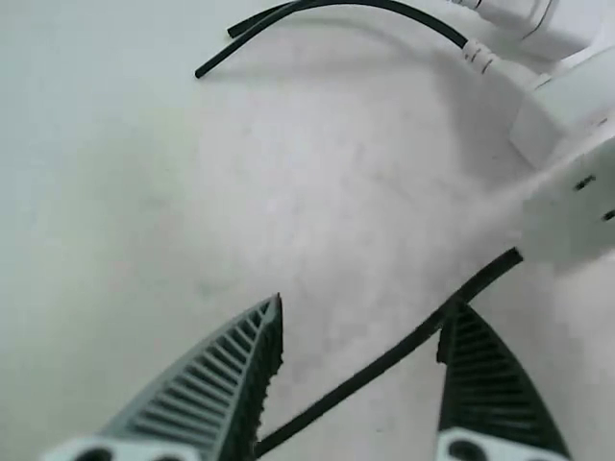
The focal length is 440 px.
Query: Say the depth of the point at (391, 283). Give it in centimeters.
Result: Approximately 15.9 cm.
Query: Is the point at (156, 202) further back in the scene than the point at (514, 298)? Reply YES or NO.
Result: YES.
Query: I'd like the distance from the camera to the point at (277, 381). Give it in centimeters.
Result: Approximately 15.7 cm.
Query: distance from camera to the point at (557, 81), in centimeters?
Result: Approximately 14.3 cm.
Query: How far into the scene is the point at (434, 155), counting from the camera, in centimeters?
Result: Approximately 16.8 cm.
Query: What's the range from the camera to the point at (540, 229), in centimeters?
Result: Approximately 15.5 cm.
